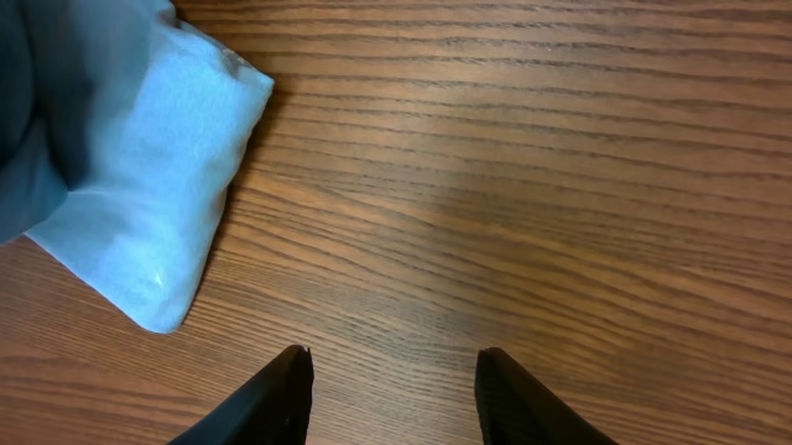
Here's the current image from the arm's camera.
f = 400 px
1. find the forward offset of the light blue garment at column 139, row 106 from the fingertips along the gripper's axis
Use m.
Around 0.115 m.
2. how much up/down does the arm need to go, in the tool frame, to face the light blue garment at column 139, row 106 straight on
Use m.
Up: 0.043 m.
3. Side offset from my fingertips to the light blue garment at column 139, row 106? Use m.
Left: 0.117 m.
